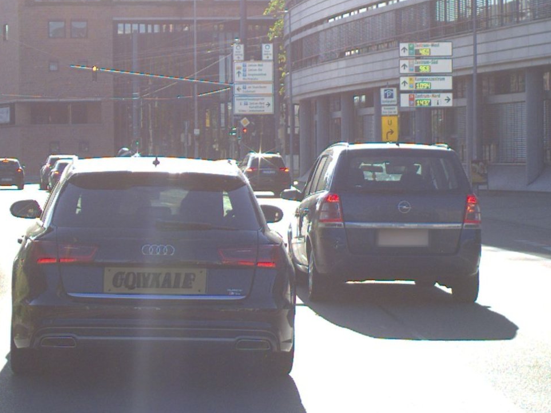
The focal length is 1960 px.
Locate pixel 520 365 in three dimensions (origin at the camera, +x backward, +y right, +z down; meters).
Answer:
(-14.75, 1.84, 1.19)

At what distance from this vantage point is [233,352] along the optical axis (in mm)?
11549

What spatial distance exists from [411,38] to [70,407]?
68.3 metres

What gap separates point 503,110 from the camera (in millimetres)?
71985

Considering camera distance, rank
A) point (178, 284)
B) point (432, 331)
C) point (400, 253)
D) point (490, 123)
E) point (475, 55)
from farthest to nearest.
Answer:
point (490, 123) → point (475, 55) → point (400, 253) → point (432, 331) → point (178, 284)

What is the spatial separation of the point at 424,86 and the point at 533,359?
2020 inches

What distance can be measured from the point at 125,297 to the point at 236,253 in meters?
0.82

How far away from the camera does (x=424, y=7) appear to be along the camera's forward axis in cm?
7766

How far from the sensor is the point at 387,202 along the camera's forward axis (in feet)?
62.1

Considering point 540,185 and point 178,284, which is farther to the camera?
point 540,185

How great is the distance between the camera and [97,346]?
38.0 feet

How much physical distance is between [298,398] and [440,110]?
54.2 m

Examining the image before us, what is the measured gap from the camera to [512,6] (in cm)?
6820

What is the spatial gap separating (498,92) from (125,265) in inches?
2407

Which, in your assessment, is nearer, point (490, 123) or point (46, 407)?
point (46, 407)

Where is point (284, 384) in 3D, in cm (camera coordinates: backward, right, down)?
(-1233, 6, 111)

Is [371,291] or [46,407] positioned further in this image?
[371,291]

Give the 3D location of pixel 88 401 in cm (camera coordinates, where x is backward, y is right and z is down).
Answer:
(-1222, -116, 120)

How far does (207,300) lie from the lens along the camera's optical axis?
459 inches

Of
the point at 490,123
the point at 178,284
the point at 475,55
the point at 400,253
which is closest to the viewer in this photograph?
the point at 178,284

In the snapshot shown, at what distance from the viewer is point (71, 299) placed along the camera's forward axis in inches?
455

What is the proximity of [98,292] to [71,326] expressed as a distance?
26 centimetres

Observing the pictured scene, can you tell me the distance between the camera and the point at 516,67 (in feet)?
222
